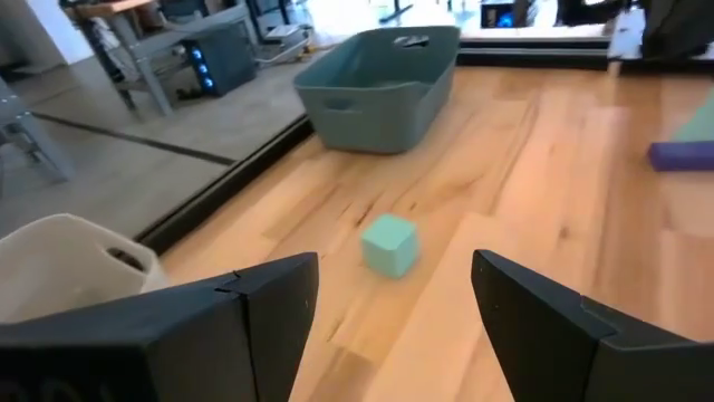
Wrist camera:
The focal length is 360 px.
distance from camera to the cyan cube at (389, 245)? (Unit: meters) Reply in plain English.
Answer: The cyan cube at (389, 245) has a depth from the camera of 0.244 m.
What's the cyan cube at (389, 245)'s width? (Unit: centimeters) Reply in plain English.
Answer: The width of the cyan cube at (389, 245) is 4.1 cm.
